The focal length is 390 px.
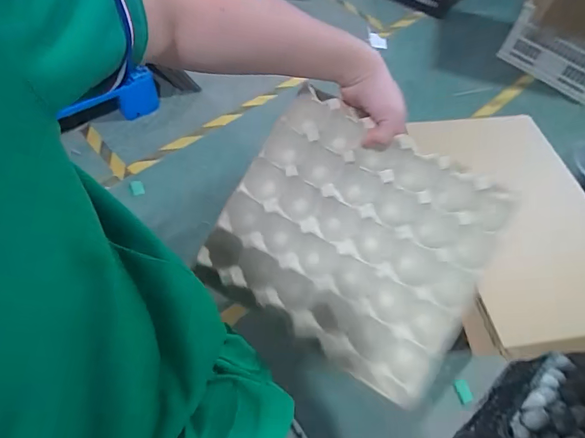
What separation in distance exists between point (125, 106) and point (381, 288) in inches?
49.43

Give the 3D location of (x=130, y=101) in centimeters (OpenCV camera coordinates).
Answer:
(-57.6, -41.9, 138.2)

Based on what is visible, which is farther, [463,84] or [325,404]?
[463,84]

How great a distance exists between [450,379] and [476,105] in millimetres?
1125

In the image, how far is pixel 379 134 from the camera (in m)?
0.46

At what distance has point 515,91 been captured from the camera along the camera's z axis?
1.58m

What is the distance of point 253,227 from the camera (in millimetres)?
501

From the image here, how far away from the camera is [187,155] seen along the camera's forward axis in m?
1.42

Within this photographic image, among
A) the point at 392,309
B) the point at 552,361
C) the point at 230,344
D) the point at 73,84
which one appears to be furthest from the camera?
the point at 552,361

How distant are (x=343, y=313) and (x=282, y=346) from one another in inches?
24.91

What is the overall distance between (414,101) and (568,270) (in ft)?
3.41

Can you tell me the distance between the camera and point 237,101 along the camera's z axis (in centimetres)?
152.4

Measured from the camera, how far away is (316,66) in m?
0.43

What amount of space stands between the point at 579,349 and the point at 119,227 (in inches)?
27.56

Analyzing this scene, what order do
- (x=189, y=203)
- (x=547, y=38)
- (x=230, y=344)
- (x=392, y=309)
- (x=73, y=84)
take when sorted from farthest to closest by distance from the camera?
1. (x=547, y=38)
2. (x=189, y=203)
3. (x=392, y=309)
4. (x=230, y=344)
5. (x=73, y=84)

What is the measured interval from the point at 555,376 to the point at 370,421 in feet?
1.40

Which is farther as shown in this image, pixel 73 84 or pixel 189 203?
pixel 189 203

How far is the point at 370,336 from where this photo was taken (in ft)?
1.49

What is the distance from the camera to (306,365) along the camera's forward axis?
1026 mm

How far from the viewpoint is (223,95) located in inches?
59.59

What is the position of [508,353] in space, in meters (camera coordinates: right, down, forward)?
(0.330, 0.206, 0.596)

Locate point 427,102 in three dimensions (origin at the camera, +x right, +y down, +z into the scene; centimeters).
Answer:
(54.3, -47.3, 157.5)

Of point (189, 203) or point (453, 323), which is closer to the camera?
point (453, 323)
